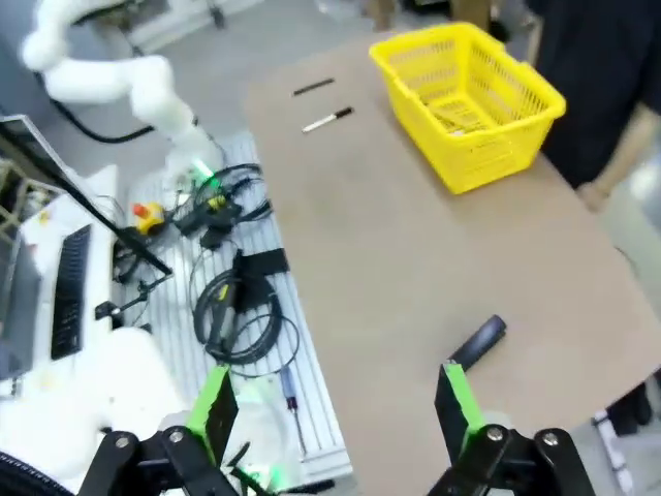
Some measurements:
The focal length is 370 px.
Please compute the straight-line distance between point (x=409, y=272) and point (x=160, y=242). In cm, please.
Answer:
Just about 74.5 centimeters.
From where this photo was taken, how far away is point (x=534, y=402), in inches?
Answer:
19.4 inches.
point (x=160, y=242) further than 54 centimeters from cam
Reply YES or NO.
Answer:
YES
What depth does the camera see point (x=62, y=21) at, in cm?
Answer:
59.7 centimeters from the camera.
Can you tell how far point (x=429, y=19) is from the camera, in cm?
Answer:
About 262.9 centimeters.
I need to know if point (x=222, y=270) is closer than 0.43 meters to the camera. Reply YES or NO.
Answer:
NO
